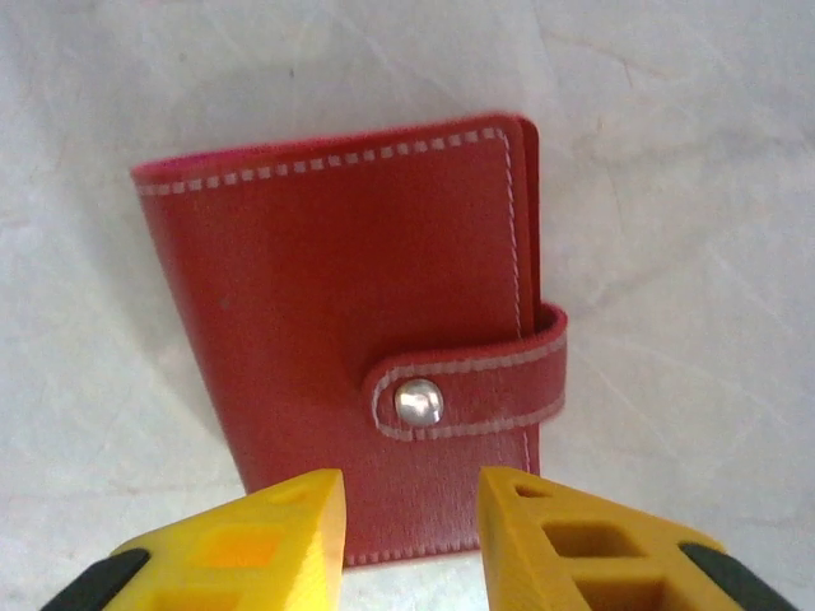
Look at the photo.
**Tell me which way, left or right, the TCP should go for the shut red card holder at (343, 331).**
left

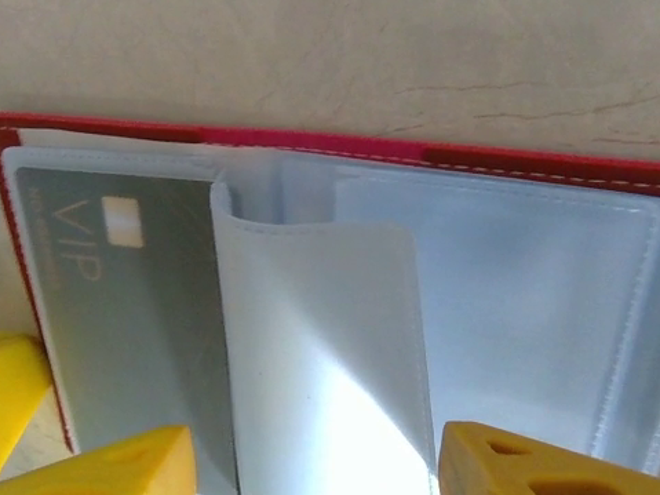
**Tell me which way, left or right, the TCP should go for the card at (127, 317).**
left

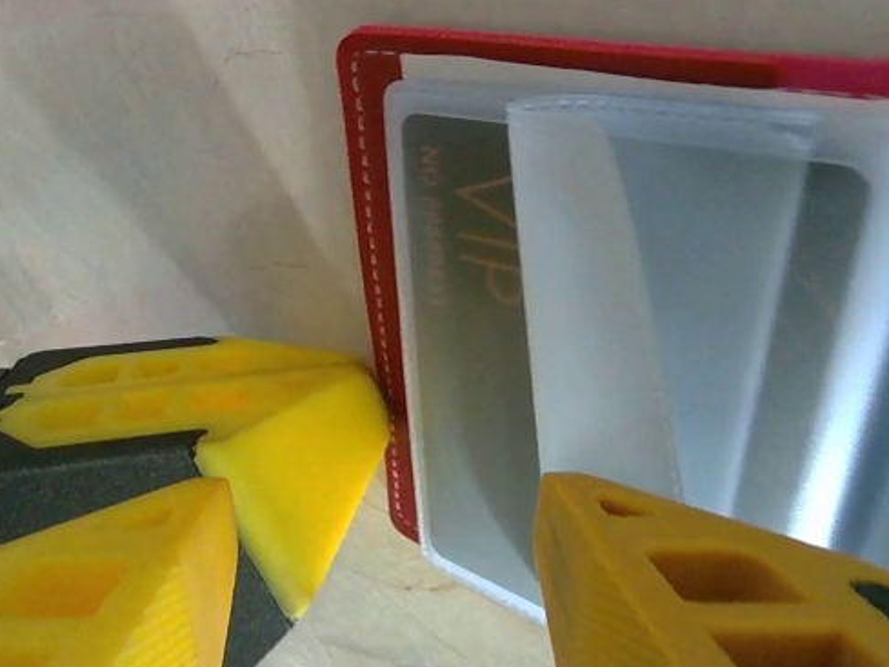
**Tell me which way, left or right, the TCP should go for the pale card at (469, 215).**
right

